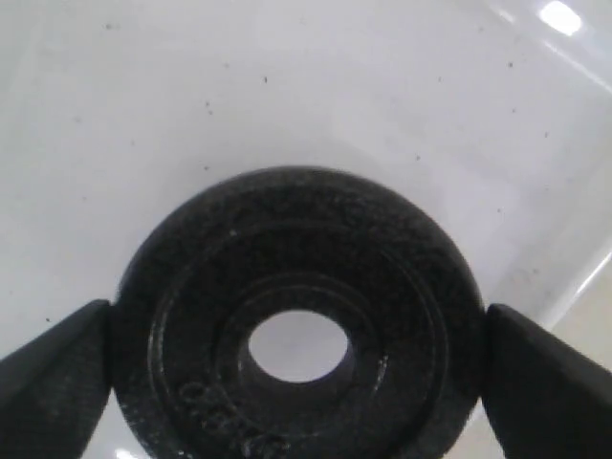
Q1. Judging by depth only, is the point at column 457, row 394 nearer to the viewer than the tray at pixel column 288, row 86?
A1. Yes.

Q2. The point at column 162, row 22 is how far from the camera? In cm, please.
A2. 13.4cm.

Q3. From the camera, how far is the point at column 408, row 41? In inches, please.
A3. 5.3in.

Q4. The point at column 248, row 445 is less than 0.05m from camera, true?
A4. No.

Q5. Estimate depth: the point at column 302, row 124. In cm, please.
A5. 14.2cm.

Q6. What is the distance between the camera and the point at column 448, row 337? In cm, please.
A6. 9.7cm.

